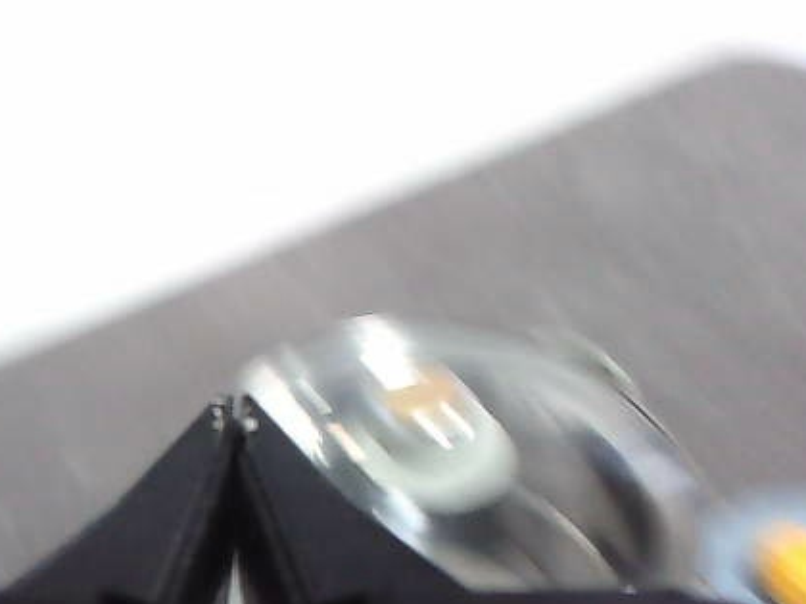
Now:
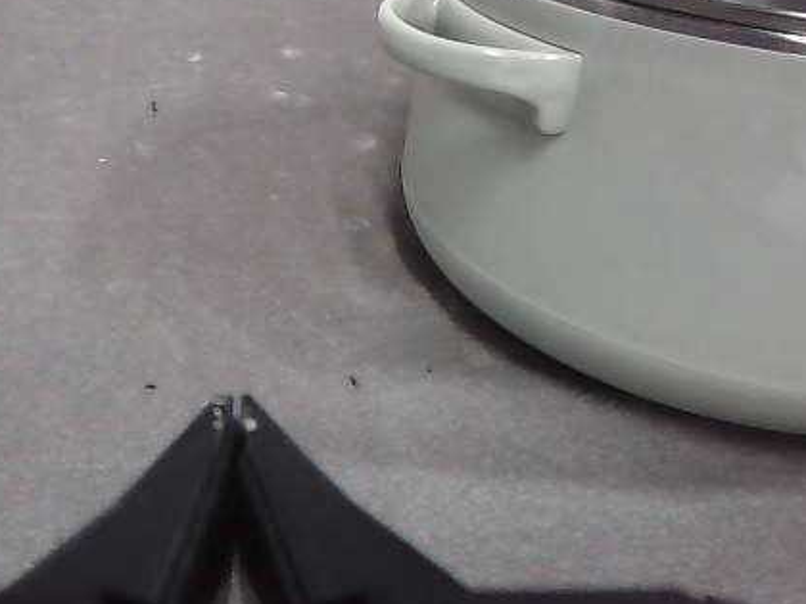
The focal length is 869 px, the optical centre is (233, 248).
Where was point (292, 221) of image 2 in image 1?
out of view
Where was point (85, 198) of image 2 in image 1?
out of view
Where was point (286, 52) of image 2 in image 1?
[67, 469]
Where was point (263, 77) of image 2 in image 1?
[56, 515]
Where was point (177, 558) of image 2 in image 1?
on the gripper
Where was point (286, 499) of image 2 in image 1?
on the gripper
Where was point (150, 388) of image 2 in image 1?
out of view
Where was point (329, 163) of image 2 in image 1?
out of view
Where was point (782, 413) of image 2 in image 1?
out of view
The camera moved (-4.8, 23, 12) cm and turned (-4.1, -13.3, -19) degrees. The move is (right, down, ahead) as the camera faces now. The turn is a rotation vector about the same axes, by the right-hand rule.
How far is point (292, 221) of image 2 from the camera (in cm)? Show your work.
Same point in image 1: out of view, so can't triangulate
Depth ≈ 40.5 cm
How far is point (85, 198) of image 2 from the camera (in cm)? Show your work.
Same point in image 1: out of view, so can't triangulate
Depth ≈ 42.6 cm
